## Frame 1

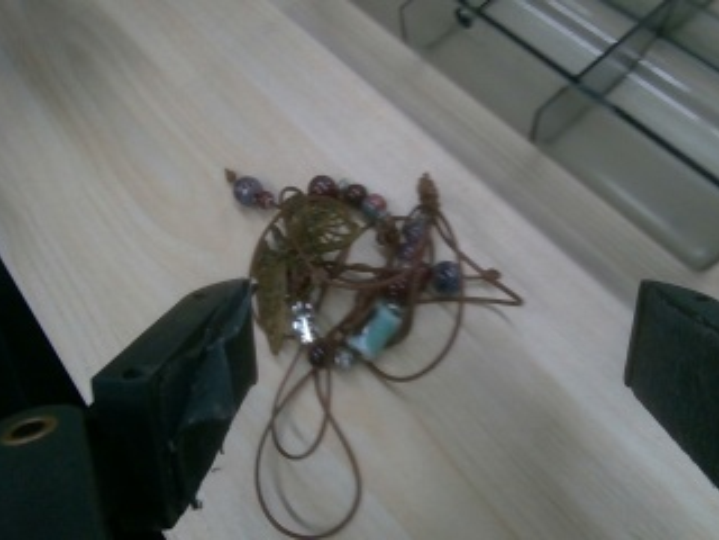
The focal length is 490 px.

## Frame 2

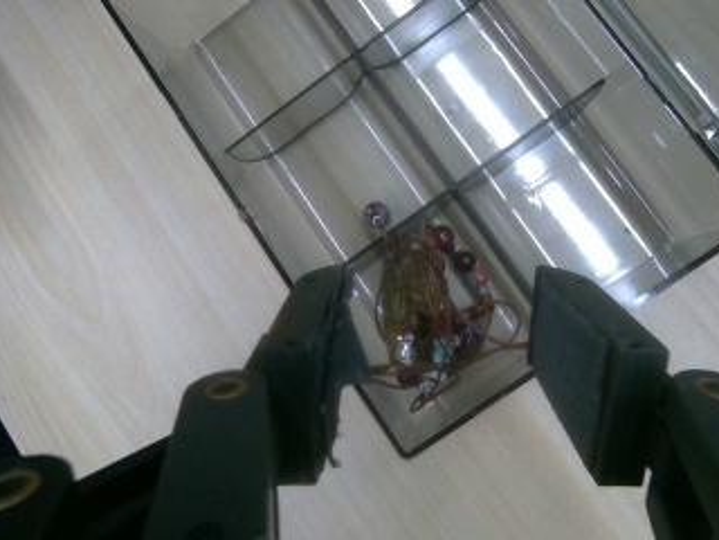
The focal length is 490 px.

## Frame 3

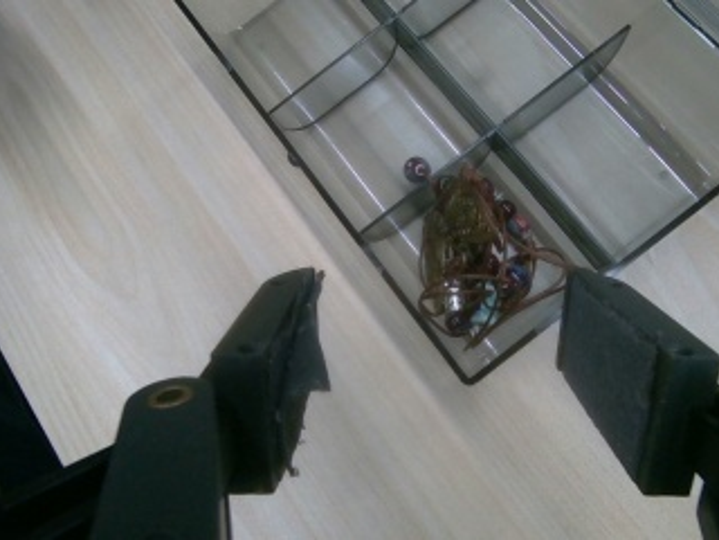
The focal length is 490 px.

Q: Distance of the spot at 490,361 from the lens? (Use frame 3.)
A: about 18.0 centimetres
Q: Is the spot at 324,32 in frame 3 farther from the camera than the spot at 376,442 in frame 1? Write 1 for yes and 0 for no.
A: 1
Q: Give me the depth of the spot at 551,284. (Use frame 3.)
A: about 17.7 centimetres
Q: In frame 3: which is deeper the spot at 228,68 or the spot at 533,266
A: the spot at 228,68
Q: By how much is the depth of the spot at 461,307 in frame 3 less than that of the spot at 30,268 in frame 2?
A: 5.7 centimetres
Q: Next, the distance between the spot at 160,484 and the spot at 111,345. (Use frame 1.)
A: about 11.3 centimetres
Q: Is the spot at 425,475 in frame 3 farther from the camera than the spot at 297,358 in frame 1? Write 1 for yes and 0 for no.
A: 1
